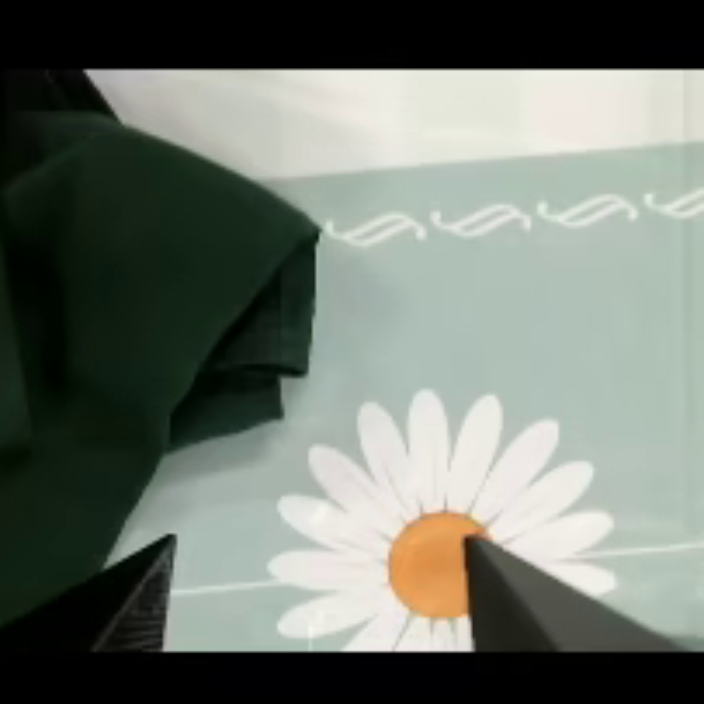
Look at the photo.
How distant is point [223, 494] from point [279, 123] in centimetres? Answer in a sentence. They're about 12.5 cm apart.
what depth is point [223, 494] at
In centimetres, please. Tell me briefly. Approximately 27.0 cm.
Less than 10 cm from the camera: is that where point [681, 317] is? no
